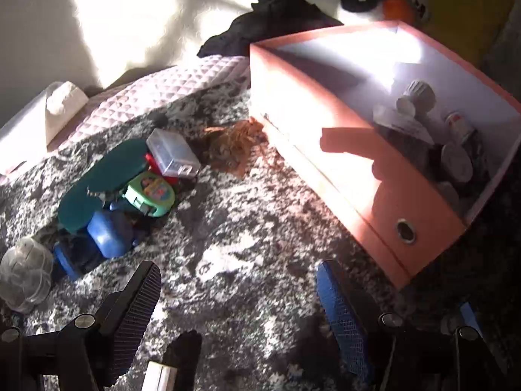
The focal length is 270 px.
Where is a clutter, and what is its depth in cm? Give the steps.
Position in the image: (175, 159)
Edges: (155, 162), (189, 146)
Span in pixels = sqrt((189 - 155)^2 + (162 - 146)^2) = 38 px
True span: about 4.7 cm
Distance from the camera = focal length * true span / span in pixels = 270 * 4.7 / 38 = 33.4 cm
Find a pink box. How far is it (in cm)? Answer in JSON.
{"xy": [370, 73], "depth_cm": 42.2}
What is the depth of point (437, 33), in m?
0.53
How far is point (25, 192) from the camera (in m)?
0.34
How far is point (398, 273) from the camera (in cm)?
22.4
